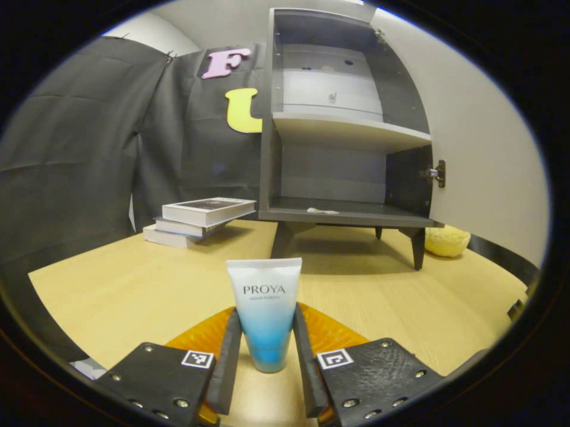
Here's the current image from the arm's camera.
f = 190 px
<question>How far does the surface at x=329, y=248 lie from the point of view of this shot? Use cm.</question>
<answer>52.7cm</answer>
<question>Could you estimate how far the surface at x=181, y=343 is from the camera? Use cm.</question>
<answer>7.1cm</answer>
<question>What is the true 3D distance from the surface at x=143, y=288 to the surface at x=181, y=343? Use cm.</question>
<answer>28.8cm</answer>
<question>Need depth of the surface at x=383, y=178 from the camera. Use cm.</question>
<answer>60.9cm</answer>
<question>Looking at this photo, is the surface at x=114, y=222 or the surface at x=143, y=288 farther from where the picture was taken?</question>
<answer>the surface at x=114, y=222</answer>
